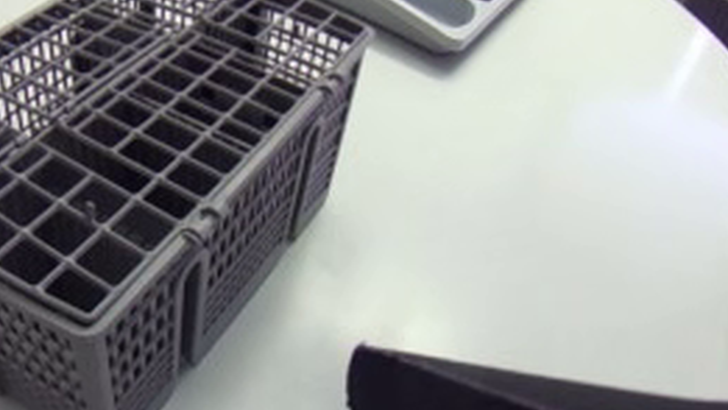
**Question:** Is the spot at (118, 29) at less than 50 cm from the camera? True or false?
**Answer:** true

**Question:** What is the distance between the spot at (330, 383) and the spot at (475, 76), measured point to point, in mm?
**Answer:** 322 mm

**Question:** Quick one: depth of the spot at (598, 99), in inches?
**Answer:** 22.2 in

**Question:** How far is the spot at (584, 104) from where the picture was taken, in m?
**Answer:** 0.551 m

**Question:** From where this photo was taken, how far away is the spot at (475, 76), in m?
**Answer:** 0.535 m

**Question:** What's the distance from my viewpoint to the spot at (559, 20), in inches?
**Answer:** 26.3 in

